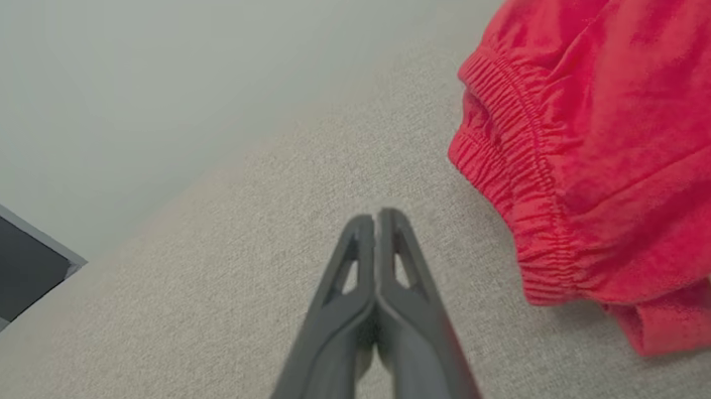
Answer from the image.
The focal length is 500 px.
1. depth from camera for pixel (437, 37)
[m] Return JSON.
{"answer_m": 0.390}
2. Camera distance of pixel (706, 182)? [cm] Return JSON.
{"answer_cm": 13.5}
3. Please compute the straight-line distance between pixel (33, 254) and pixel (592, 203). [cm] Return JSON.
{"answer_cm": 185.7}
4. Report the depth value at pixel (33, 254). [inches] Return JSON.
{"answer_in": 64.0}
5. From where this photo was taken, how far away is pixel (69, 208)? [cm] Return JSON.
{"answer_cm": 88.4}
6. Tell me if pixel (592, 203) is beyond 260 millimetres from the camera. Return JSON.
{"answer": false}
